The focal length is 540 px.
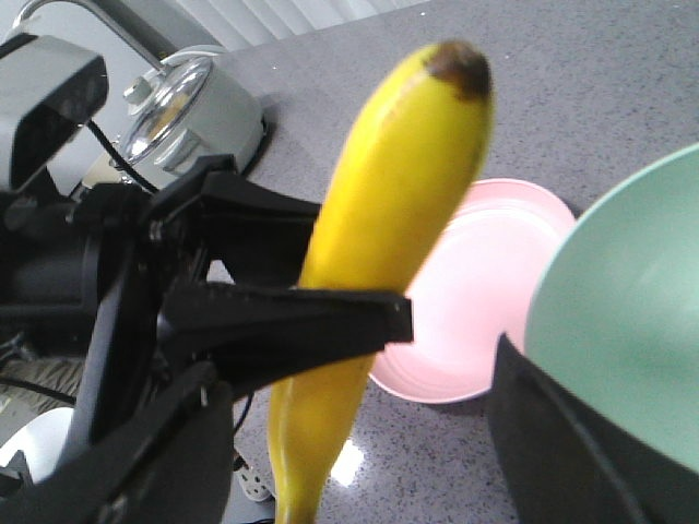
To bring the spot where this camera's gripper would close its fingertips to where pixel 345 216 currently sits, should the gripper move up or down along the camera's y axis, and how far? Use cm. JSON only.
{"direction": "up", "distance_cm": 4.2}

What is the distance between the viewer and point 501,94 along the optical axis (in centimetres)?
56.3

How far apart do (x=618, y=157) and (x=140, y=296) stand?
37.8 cm

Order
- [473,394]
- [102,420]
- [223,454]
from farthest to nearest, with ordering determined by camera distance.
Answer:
[473,394] → [102,420] → [223,454]

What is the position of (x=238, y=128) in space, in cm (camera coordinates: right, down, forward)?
(-16.9, -19.0, 84.8)

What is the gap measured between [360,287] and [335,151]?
1.843 ft

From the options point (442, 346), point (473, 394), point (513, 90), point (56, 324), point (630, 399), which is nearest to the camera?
point (56, 324)

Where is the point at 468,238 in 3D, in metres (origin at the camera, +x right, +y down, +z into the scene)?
(0.106, -0.009, 0.467)

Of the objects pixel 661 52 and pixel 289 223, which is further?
pixel 661 52

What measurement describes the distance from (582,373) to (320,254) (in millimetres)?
175

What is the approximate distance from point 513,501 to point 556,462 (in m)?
0.025

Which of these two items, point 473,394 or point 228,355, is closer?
point 228,355

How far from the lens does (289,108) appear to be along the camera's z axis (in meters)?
0.905

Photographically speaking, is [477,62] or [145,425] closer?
[145,425]

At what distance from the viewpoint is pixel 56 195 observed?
0.208 metres

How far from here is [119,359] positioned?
16.9cm

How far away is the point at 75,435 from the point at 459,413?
28.2 cm

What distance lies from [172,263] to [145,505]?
5.39 inches

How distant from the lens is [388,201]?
0.148 m

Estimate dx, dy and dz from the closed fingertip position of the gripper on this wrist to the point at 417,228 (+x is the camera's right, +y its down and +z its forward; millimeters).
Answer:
(18, -38, 38)

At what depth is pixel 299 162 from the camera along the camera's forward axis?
30.17 inches

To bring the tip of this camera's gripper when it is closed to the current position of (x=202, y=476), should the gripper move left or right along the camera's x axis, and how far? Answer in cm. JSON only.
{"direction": "left", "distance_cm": 2.9}

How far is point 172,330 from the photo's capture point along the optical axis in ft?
0.533

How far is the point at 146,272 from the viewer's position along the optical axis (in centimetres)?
19.1

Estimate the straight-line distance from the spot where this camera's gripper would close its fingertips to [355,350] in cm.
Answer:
6.5

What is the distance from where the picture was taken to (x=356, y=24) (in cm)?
93.2

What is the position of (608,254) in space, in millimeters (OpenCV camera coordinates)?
(141, 3, 291)
